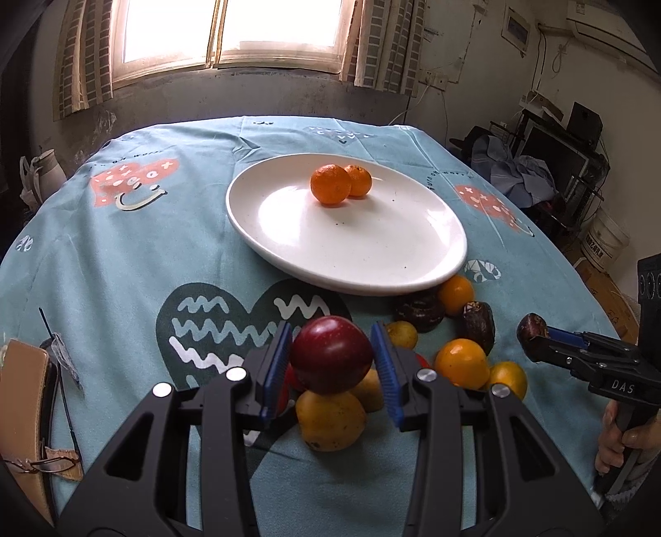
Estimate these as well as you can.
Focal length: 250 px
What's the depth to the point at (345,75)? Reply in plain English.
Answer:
The camera is separated from the point at (345,75) by 32.4 inches.
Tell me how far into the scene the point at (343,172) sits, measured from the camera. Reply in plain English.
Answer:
From the viewpoint of this photo, the point at (343,172) is 10.8 inches away.
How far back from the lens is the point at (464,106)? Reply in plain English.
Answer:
From where the picture was taken, the point at (464,106) is about 42.6 inches away.
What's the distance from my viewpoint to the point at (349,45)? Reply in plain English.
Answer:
The point at (349,45) sits 28.1 inches from the camera.
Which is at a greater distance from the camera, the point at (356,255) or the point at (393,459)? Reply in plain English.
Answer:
Looking at the point at (356,255) and the point at (393,459), the one further back is the point at (356,255).
